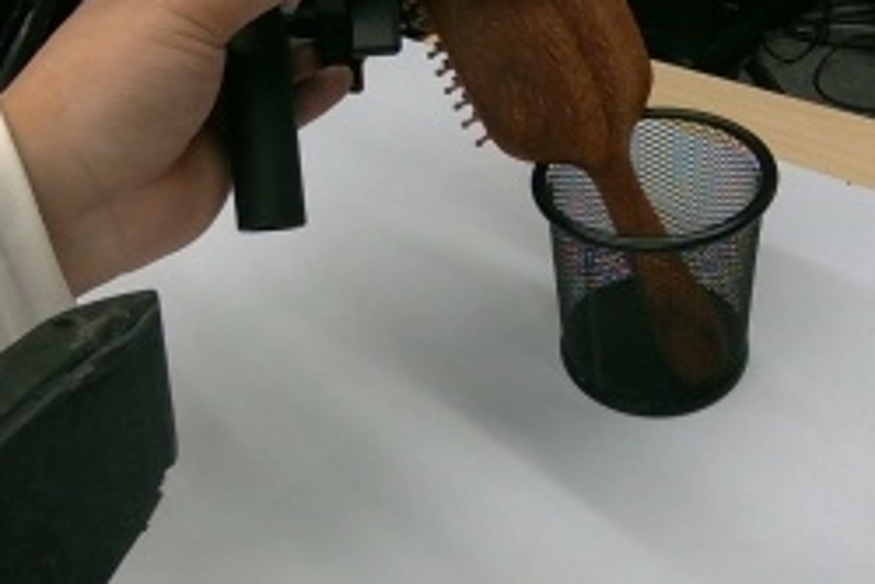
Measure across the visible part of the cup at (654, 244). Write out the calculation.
Physical span ~ 12.6 cm
Edge pixels: (654, 110), (654, 414)
Span in the image = 414 - 110 = 304 px
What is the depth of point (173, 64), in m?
0.21
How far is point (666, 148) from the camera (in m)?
0.32
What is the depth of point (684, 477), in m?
0.30
